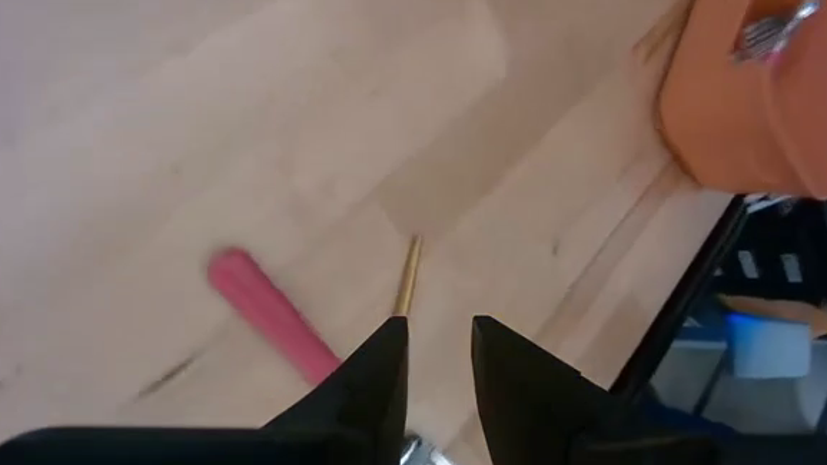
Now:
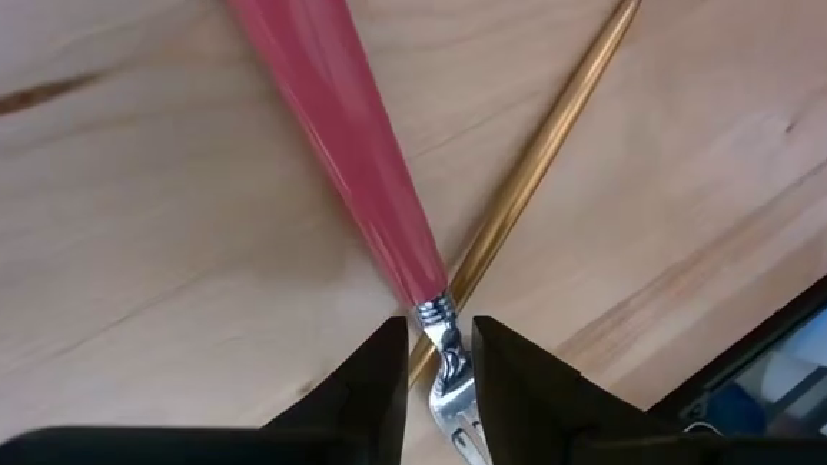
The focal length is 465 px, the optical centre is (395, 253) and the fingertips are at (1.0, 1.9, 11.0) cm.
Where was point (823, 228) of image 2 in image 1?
[627, 293]
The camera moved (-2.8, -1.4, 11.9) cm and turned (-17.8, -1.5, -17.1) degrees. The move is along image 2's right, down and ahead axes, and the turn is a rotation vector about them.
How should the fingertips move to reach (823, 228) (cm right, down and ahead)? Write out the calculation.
In image 1: (627, 293)
Lens distortion: small
Without the rotation = (627, 293) rotated by (17.8, 1.5, 17.1) degrees = (641, 219)
Shift in x = 641 - 823 = -182 px
Pixels from centre = 641 - 395 = 246 px
Depth = (focal length * move right - pixels from centre * move ahead) / shift = (465 * (-2.8) - 246 * 11.9) / (-182) = (-1302 - 2927.4) / (-182) = -4229.4 / (-182) = 23.2 cm
Right of the camera: about 21.7 cm
Down from the camera: about -1.3 cm
From the fingertips = (right, down, depth) - fingertips = (21.7, -1.3, 23.2) - (1.0, 1.9, 11.0) = (20.7, -3.2, 12.2) cm
Between the fingers? no
